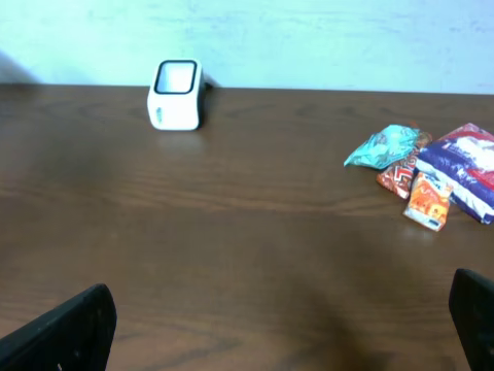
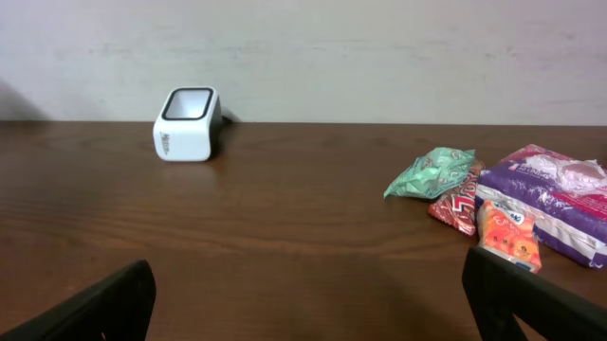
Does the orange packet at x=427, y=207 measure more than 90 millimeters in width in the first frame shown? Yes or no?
no
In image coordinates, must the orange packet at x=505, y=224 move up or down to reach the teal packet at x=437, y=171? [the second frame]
up
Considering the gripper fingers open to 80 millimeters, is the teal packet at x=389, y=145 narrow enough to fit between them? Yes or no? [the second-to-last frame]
yes
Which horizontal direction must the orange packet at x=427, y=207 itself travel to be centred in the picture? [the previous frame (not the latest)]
left
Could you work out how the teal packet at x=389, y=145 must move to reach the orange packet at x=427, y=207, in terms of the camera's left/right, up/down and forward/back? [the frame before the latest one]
right by 25 millimeters, down by 90 millimeters, back by 73 millimeters
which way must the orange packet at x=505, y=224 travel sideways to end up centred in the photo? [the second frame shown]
left
